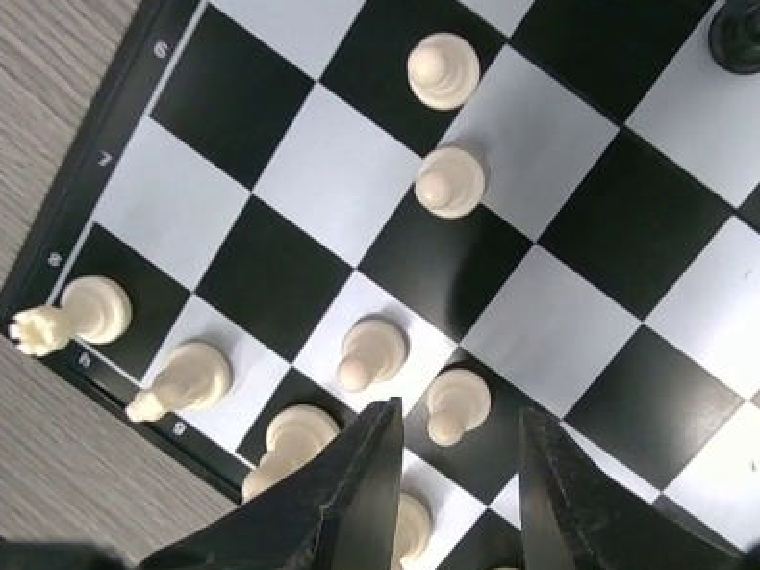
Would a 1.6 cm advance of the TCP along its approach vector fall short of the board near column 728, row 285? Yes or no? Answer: yes
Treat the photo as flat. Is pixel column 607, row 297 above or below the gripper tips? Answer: above
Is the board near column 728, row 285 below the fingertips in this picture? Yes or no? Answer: no
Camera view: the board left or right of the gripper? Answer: right
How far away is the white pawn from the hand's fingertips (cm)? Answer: 2.7
